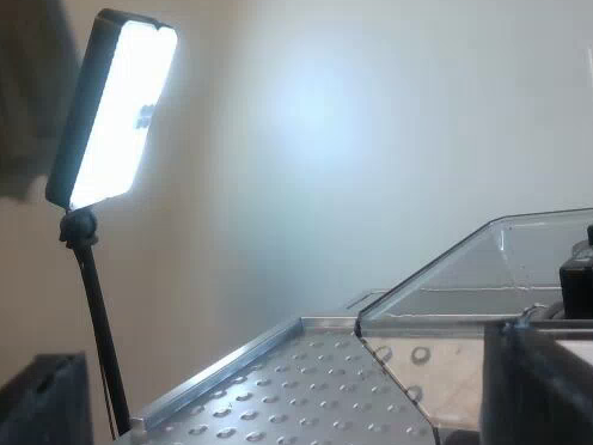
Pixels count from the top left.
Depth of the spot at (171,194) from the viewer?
roughly 1.45 m
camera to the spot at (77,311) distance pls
roughly 1.70 m
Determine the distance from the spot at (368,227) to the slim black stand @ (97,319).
roughly 0.47 m
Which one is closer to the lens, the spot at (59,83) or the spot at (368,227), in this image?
the spot at (368,227)
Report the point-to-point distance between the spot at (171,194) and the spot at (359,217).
roughly 0.41 m
